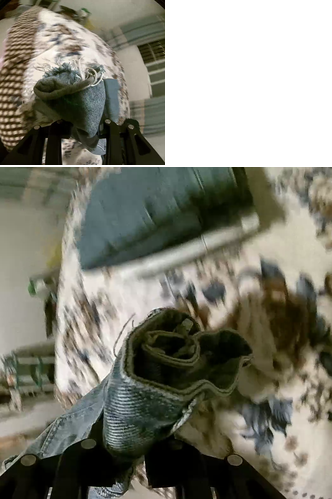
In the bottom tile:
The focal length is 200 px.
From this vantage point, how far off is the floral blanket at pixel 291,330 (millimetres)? 288 millimetres
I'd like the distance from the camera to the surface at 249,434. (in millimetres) 313 millimetres
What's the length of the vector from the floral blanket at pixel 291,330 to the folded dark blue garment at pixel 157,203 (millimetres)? 278 millimetres
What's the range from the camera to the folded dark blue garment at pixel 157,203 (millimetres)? 214 millimetres
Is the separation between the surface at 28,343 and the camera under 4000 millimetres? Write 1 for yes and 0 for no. 1
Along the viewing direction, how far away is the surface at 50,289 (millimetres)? 1652 millimetres
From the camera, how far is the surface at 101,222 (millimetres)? 304 millimetres
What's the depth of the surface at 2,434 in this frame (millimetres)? 1352 millimetres
